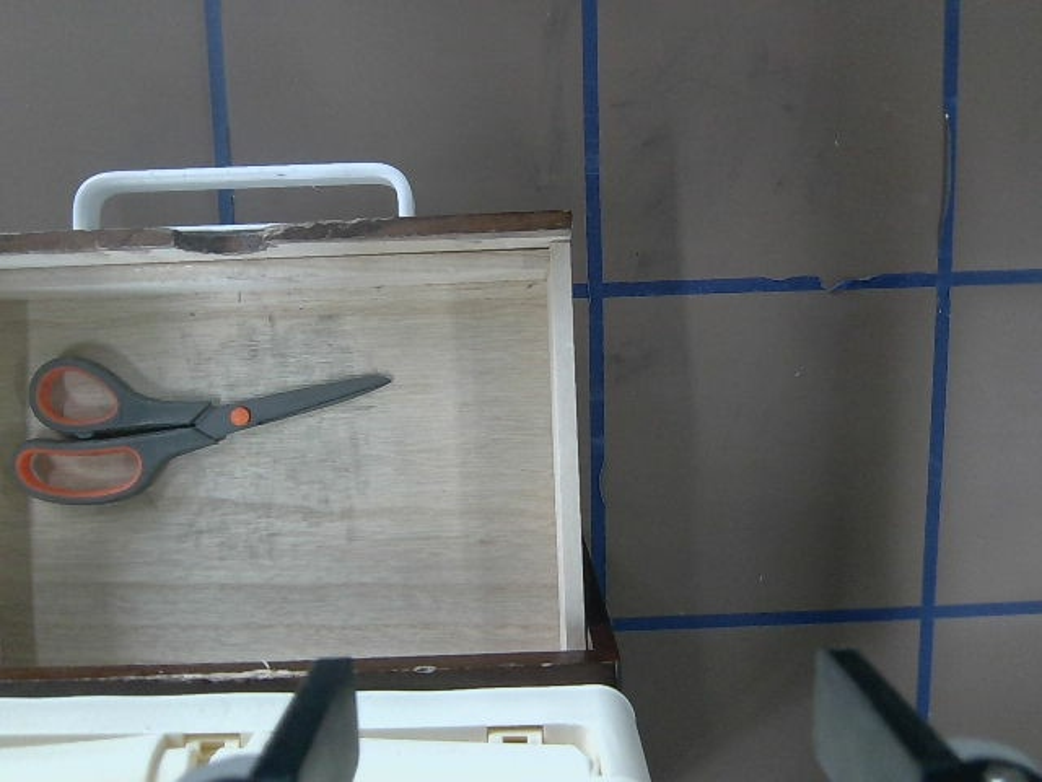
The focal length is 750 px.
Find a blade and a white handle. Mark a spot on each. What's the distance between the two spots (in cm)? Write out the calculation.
Blade: pixel (222, 419), depth ≈ 40.1 cm
White handle: pixel (100, 188), depth ≈ 37.3 cm
Gap in the image plane ≈ 12.7 cm
Depth gap = 40.1 − 37.3 = 2.8 cm
Distance = √(gap in the image plane² + depth gap²) = √(12.7² + 2.8²) = 13.0 cm
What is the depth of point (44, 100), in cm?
48.6
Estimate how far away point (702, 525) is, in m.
0.529
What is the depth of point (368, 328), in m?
0.404
